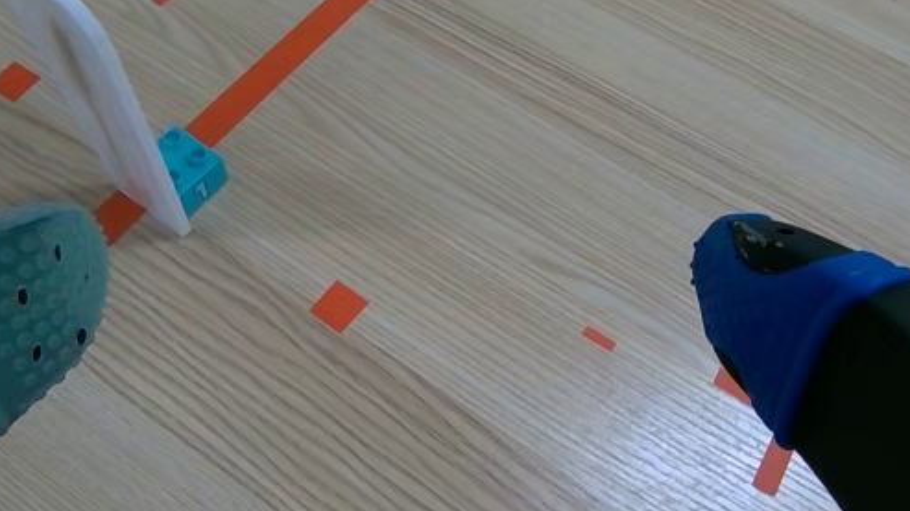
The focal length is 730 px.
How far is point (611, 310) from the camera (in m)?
0.340
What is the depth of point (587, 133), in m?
0.388
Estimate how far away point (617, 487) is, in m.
0.302
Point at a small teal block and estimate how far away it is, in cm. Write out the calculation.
Pixel: (194, 166)
Opposite edges: (180, 129), (209, 199)
Size in the image = sqrt((209 - 180)^2 + (199 - 129)^2) = 76 px
Actual size: about 3.6 cm
Depth = focal length * actual size / size in the image = 730 * 3.6 / 76 = 34.6 cm
